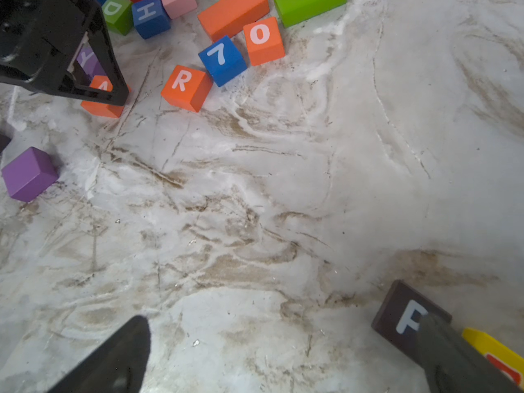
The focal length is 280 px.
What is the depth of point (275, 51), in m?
0.228
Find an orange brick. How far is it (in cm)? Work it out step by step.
Location: (262, 33)
Edges: (258, 21), (269, 61)
Apparent size = √((269 − 258)² + (61 − 21)²) = 41 px
Actual size ≈ 3.3 cm
Depth = focal length × actual size ÷ apparent size = 280 × 3.3 ÷ 41 = 22.5 cm
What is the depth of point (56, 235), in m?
0.213
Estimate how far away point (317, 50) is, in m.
0.233
